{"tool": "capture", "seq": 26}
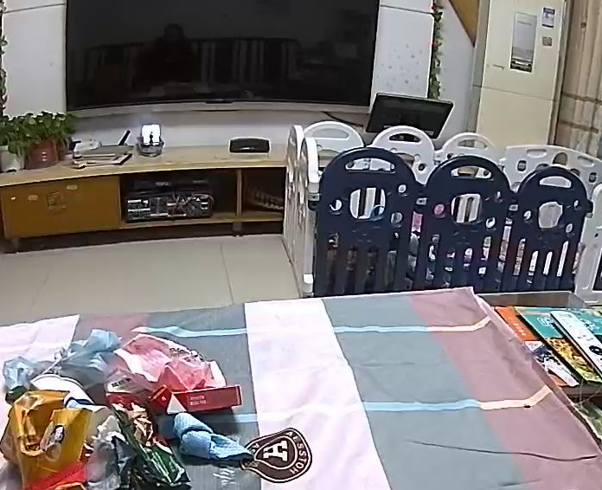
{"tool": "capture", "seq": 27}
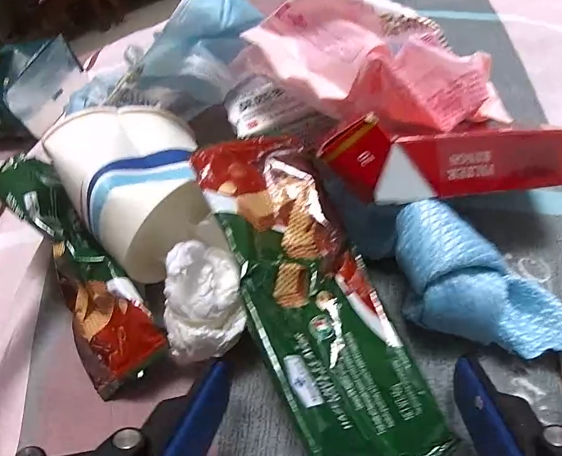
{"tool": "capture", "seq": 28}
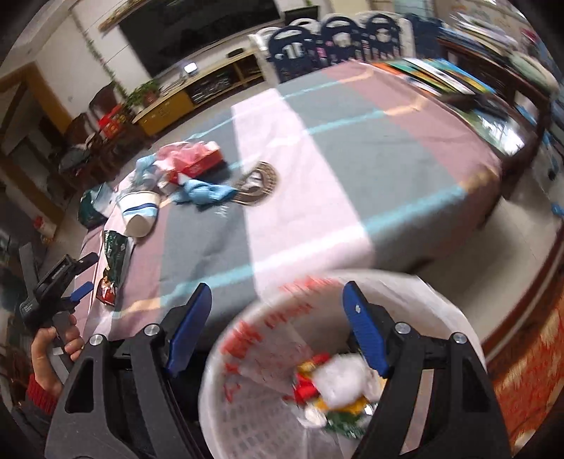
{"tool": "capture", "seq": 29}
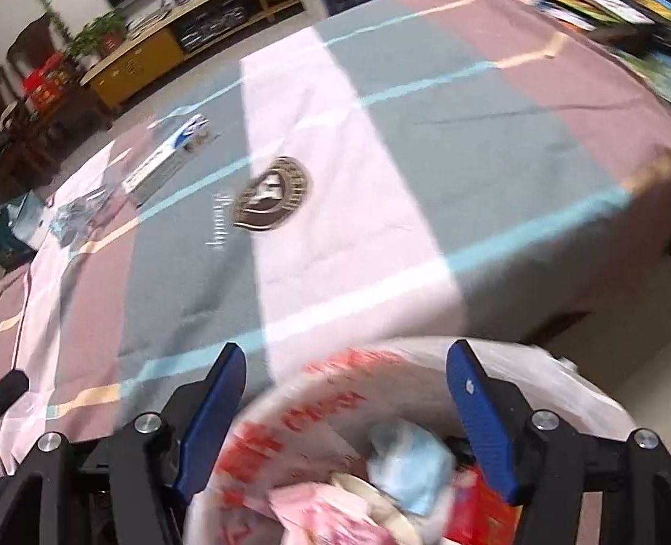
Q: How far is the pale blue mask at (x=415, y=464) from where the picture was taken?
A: 0.8 feet or so.
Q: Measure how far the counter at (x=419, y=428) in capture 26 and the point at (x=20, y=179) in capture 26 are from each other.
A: Close to 7.7 feet.
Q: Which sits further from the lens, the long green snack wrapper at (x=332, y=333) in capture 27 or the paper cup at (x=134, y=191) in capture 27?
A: I think the paper cup.
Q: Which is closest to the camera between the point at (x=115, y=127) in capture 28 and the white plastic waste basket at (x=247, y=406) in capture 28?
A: I'd say the white plastic waste basket at (x=247, y=406) in capture 28.
